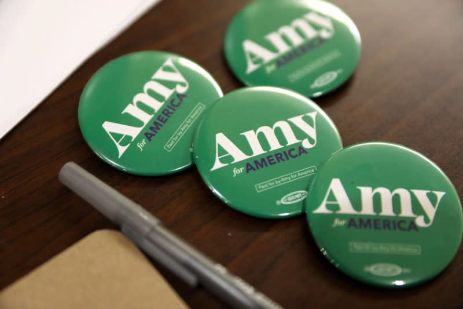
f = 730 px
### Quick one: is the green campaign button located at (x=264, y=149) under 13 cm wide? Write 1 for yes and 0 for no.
1

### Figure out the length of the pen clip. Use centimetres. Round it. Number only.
3

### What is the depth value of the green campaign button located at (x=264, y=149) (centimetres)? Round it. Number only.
29

